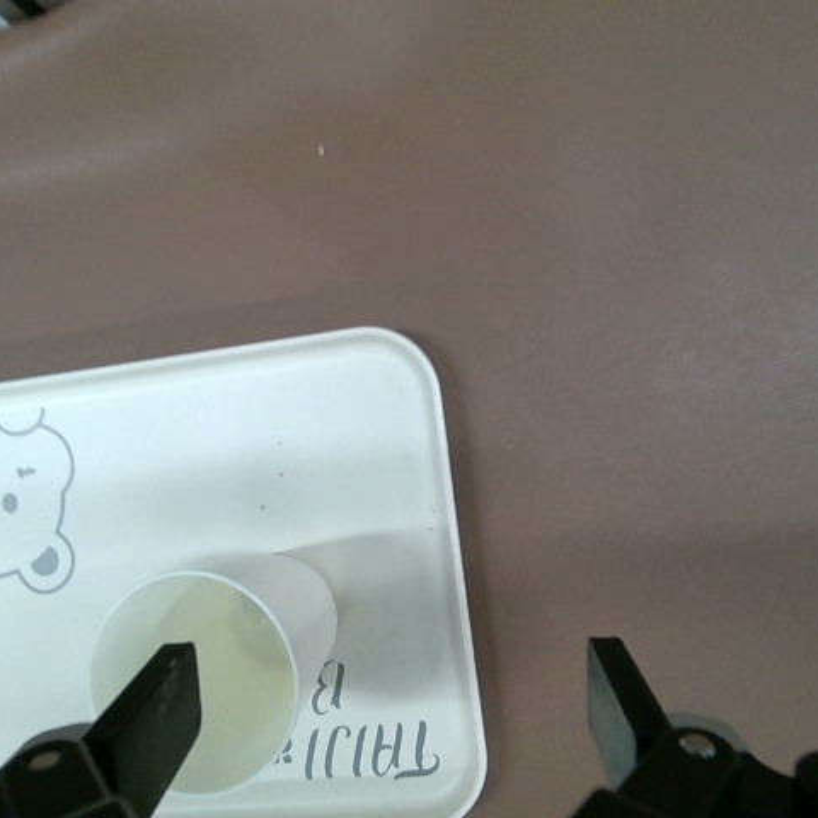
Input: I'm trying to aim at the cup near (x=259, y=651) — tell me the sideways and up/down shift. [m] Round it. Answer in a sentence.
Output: That's 0.07 metres to the left and 0.07 metres down.
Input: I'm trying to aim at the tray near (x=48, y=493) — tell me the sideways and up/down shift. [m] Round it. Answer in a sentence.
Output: That's 0.18 metres to the left and 0.00 metres up.
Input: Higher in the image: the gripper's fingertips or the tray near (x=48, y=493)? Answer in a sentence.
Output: The tray near (x=48, y=493) is higher in the image.
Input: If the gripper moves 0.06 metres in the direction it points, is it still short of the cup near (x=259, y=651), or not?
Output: yes
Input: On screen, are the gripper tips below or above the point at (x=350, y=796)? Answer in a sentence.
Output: The gripper tips appear above the point at (x=350, y=796) in the camera image.
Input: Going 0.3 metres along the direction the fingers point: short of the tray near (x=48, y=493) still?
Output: no
